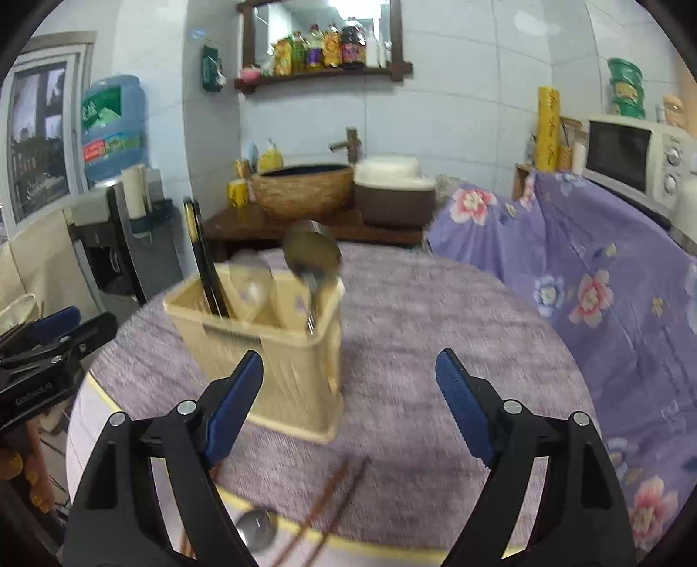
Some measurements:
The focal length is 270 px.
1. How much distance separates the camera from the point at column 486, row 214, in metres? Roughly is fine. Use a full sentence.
In camera coordinates, the point at column 486, row 214 has a depth of 0.66 m.
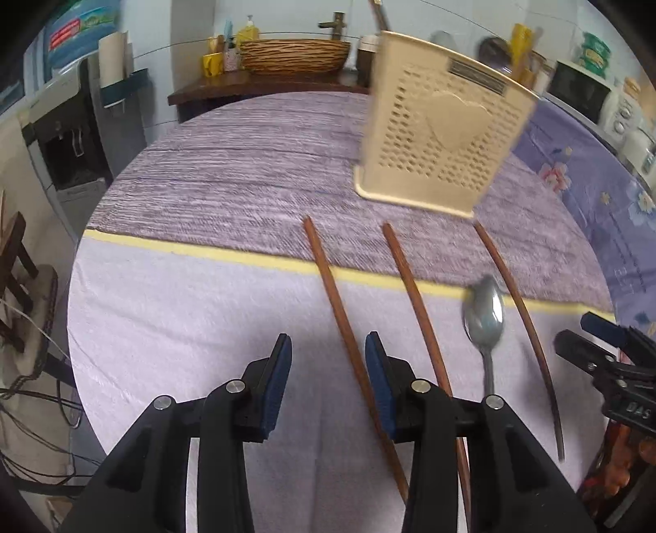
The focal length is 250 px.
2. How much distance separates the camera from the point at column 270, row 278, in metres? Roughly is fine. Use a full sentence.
In camera coordinates, the point at column 270, row 278 has a depth of 0.17 m.
